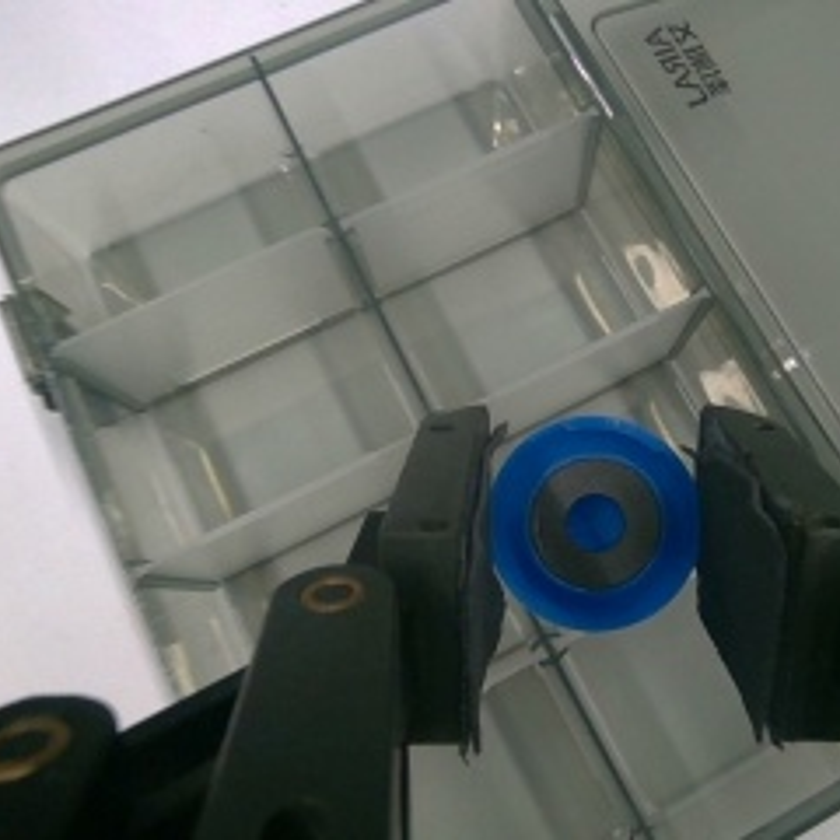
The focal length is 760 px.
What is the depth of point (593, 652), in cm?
18.2
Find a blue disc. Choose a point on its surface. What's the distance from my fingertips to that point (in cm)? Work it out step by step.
Where the fingertips would meet: pixel (587, 464), depth ~ 11.2 cm
Blue disc: pixel (593, 484), depth ~ 9.0 cm
Ahead = object depth - fingertip depth = 9.0 - 11.2 = -2.2 cm
Right of the fingertips ~ -0.1 cm
Down from the fingertips ~ 0.1 cm
Distance = sqrt(ahead**2 + right**2 + down**2) = sqrt((-2.2)**2 + (-0.1)**2 + 0.1**2) = 2.2 cm
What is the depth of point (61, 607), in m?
0.180
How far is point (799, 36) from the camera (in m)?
0.217
